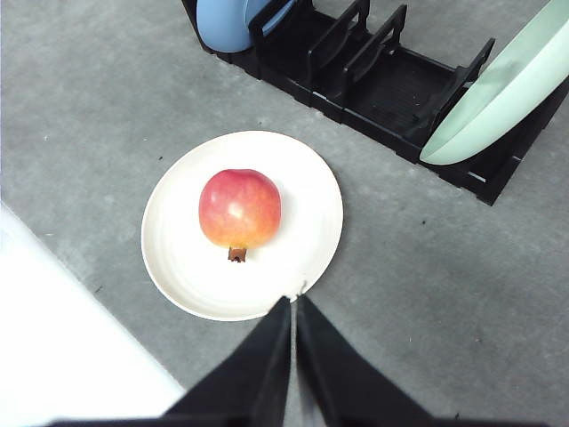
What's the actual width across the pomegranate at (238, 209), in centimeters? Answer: roughly 7.8 cm
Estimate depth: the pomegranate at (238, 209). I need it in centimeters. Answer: That's 36.1 cm.
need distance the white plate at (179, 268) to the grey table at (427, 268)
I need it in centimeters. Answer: About 23.8 cm, straight-line.
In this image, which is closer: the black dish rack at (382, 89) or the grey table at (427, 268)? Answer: The grey table, I think.
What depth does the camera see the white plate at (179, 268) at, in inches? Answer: 15.7 in or so.
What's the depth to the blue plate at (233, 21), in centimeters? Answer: Estimated at 41.2 cm.
